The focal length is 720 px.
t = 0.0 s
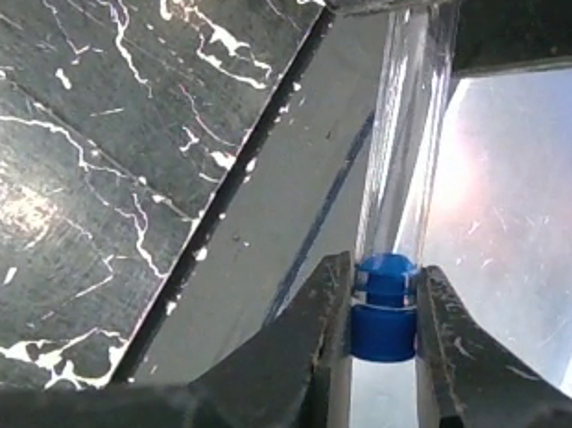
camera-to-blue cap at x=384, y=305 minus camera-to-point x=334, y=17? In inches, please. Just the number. -10.3
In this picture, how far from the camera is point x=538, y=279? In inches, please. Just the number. 23.8
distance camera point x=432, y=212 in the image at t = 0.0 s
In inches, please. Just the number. 18.9
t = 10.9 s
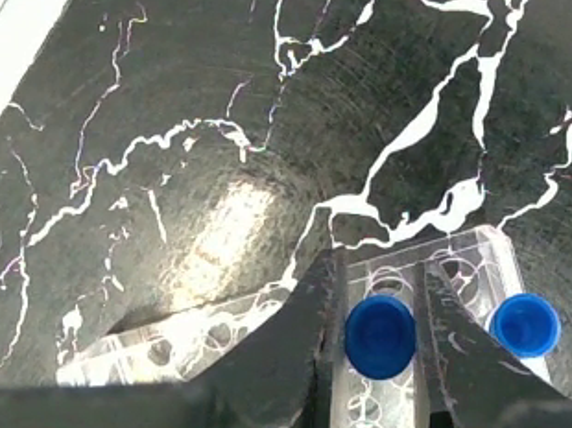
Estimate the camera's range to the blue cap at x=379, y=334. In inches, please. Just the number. 5.1
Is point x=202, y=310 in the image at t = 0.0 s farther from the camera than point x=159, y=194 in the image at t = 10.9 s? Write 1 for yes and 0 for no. 1
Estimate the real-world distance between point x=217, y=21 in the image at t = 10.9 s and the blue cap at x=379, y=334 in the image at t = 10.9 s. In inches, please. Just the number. 5.4
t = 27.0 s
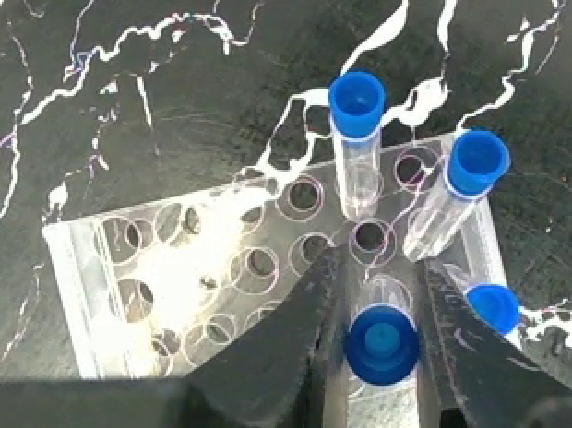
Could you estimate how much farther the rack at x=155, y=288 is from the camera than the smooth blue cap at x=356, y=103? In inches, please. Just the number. 3.5
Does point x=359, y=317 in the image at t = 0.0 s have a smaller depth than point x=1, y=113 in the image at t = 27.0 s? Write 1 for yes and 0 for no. 1
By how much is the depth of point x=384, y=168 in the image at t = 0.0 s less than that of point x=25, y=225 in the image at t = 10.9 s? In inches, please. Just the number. 4.7
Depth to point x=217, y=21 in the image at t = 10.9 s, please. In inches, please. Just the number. 9.2
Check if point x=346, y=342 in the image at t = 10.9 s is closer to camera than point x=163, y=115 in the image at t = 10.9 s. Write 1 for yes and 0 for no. 1
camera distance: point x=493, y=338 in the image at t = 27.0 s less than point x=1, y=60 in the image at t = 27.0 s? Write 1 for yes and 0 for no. 1
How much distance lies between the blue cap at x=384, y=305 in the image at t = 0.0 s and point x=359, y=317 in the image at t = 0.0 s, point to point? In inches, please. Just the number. 0.2
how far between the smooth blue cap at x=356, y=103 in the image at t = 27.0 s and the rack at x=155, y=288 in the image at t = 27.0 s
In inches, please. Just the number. 4.7
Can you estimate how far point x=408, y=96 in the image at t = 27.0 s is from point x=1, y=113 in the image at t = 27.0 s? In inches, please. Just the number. 5.6
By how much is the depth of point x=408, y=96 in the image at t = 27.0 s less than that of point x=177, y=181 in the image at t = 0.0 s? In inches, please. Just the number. 3.4
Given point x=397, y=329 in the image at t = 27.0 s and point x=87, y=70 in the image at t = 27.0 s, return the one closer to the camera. point x=397, y=329 in the image at t = 27.0 s
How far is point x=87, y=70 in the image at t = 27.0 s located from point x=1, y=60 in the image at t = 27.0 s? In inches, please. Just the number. 1.2
